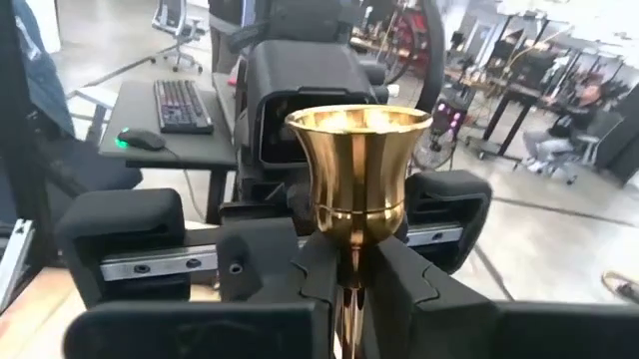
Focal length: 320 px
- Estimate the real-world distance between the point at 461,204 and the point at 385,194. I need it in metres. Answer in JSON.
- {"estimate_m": 0.11}
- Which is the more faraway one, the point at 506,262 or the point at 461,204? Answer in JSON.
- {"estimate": "point at 506,262"}
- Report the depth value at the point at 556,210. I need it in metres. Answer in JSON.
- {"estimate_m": 3.76}
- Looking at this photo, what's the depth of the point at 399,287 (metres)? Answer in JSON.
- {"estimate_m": 0.06}
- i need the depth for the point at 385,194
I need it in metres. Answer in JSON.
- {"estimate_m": 0.08}
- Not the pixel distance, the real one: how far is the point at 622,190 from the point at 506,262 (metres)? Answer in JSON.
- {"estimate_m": 3.96}
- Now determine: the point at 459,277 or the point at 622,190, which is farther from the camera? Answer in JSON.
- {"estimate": "point at 622,190"}
